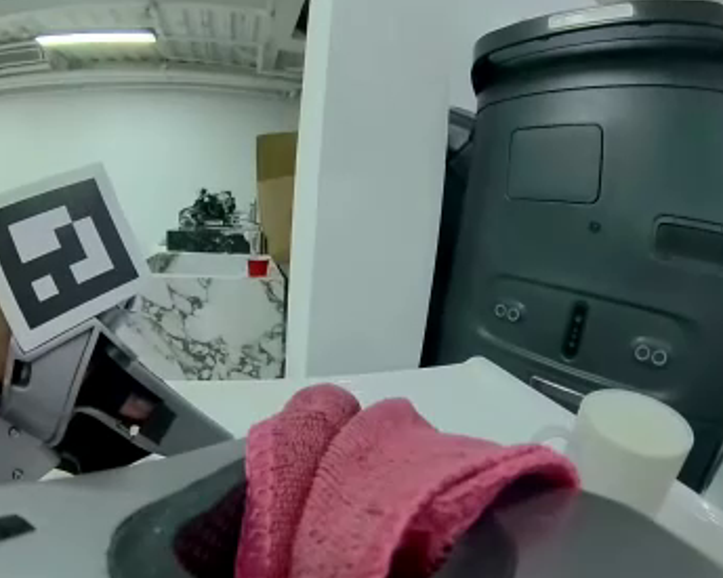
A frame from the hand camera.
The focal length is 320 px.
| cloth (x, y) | [347, 524] |
